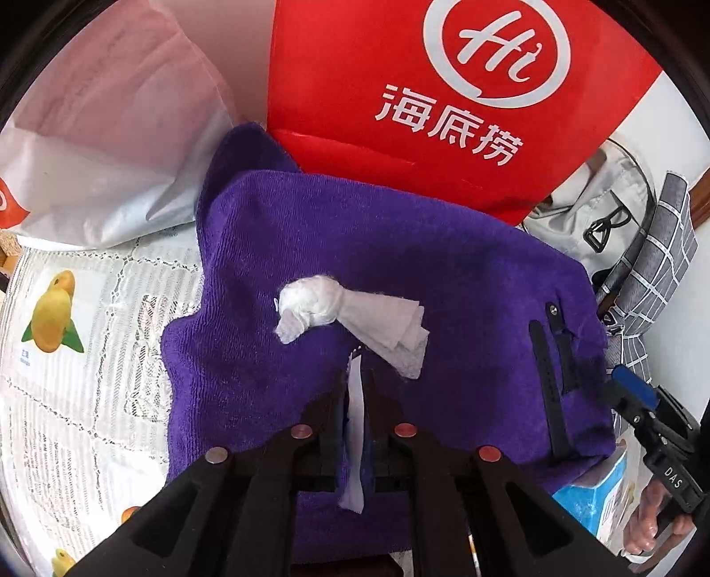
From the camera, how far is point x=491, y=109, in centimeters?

Roughly 11.2 cm.

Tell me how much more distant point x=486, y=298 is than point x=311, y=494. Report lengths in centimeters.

Roughly 7.8 cm.

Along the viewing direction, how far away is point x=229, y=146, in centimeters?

Roughly 13.6 cm.

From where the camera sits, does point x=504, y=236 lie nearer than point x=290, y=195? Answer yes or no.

No.

